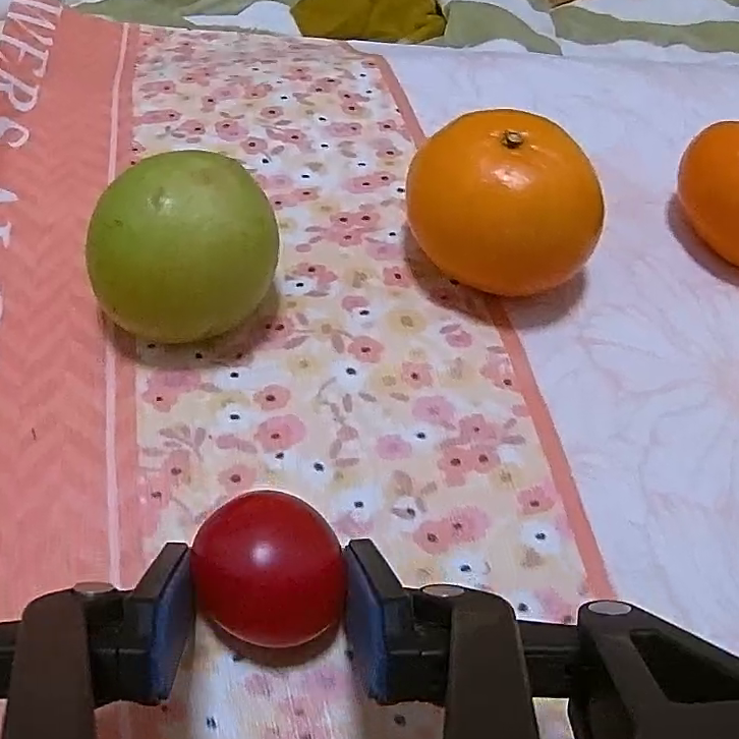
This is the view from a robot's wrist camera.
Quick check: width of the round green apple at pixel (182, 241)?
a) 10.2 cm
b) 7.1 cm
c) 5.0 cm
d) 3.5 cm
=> c
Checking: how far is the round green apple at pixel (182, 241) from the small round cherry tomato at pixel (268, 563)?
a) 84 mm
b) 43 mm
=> a
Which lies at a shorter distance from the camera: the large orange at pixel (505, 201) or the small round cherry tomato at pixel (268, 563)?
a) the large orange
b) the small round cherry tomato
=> b
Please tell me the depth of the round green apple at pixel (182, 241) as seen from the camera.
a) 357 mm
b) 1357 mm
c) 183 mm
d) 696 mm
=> c
